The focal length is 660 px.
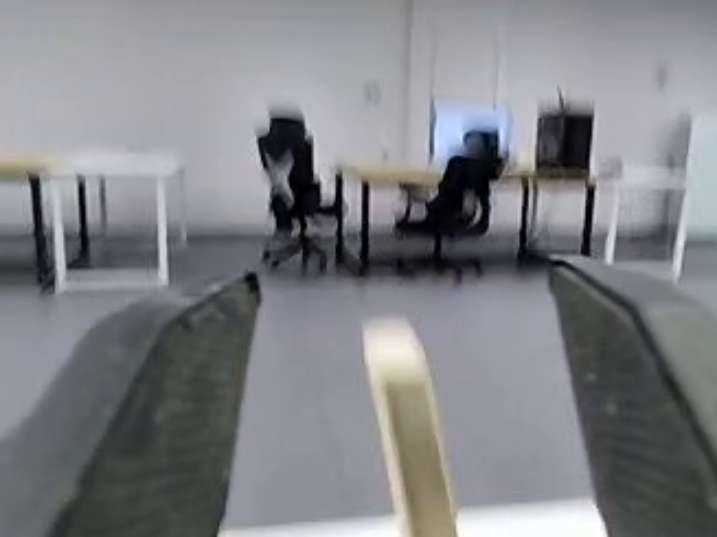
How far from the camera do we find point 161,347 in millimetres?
70

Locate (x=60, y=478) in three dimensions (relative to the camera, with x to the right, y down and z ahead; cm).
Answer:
(-2.7, 1.9, 6.0)

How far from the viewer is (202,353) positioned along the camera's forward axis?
79 millimetres

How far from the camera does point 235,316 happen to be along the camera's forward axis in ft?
0.299

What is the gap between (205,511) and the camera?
0.265ft

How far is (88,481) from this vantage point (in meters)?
0.060

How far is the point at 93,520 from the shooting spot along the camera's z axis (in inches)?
2.38

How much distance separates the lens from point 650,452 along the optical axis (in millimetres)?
66

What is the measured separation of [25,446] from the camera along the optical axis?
0.207ft

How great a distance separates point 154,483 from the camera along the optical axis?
0.069 m
